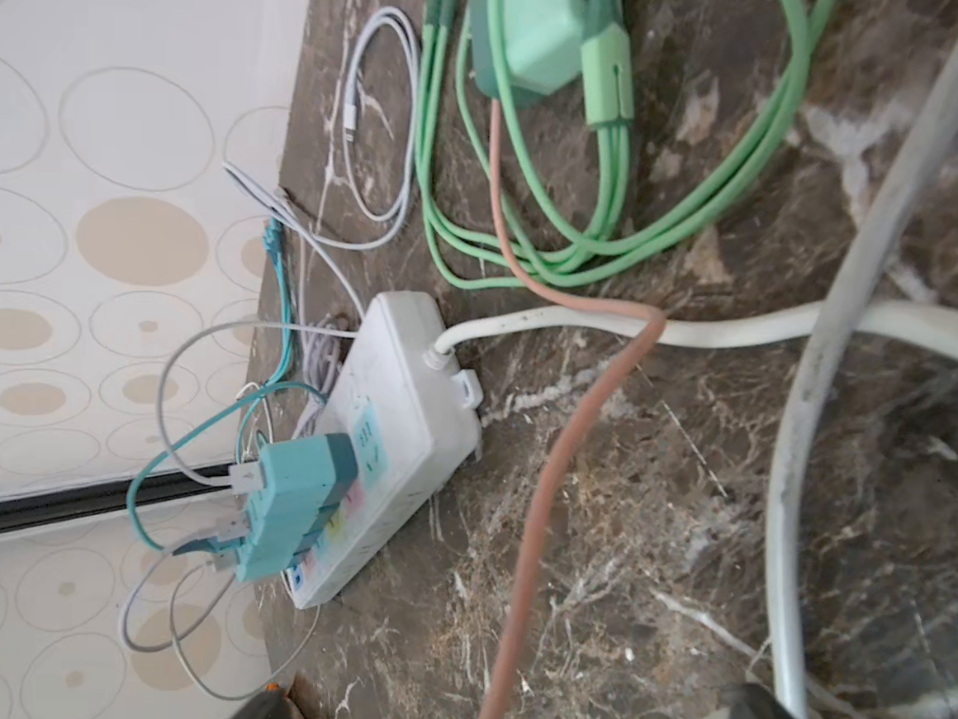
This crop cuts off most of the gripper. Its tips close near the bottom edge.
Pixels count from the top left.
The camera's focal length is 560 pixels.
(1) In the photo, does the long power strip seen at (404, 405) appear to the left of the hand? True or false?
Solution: True
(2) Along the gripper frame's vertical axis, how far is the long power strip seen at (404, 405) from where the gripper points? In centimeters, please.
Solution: 2.6 centimeters down
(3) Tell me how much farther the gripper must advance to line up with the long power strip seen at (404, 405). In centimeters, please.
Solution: 15.7 centimeters
